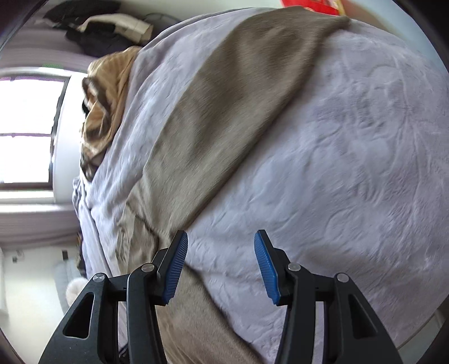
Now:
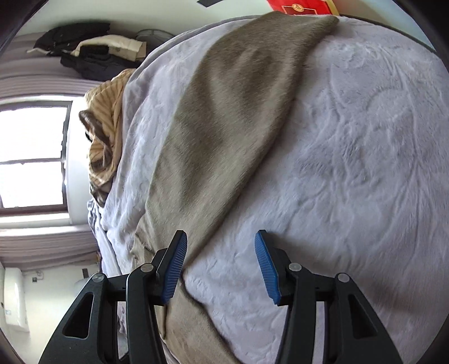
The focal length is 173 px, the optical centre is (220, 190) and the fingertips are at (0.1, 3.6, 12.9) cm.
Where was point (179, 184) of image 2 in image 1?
[191, 137]
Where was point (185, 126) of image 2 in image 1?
[207, 82]
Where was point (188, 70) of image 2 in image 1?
[216, 38]
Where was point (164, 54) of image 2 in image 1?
[187, 26]
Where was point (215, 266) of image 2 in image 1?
[223, 218]
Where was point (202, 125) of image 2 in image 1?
[225, 81]
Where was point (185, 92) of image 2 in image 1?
[211, 54]
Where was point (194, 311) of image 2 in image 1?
[188, 282]
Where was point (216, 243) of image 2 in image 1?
[227, 193]
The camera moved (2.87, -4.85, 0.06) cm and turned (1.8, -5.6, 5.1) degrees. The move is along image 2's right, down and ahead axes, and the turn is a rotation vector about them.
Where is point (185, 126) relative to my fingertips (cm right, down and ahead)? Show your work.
Match in image 1: (207, 82)
Lens distortion: too large to triangulate
Estimated depth ≈ 17.3 cm
Right of the camera ≈ -3.8 cm
Down from the camera ≈ -6.8 cm
From the fingertips = (right, down, depth) − fingertips = (-3.8, -6.8, 17.3) − (0.1, 3.6, 12.9) = (-3.9, -10.4, 4.4) cm
Between the fingers? no
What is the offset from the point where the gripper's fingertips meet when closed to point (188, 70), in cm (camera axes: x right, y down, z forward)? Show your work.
Match in image 1: (216, 38)
Lens distortion: large, but it has little effect on this depth
Corrected for the turn = (216, 38) rotated by (-1.8, 5.6, -5.1) degrees = (220, 48)
Shift in x = 220 − 188 = 32 px
Pixels from centre = 220 − 220 = 0 px
Depth = (focal length × move right − pixels from centre × move ahead) ÷ shift = (173 × 2.87 − 0 × 0.06) ÷ 32 = (496.51 − 0) ÷ 32 = 496.51 ÷ 32 = 15.5 cm
Right of the camera ≈ -3.5 cm
Down from the camera ≈ -13.3 cm
From the fingertips = (right, down, depth) − fingertips = (-3.5, -13.3, 15.5) − (0.1, 3.6, 12.9) = (-3.6, -16.9, 2.6) cm
Between the fingers? no
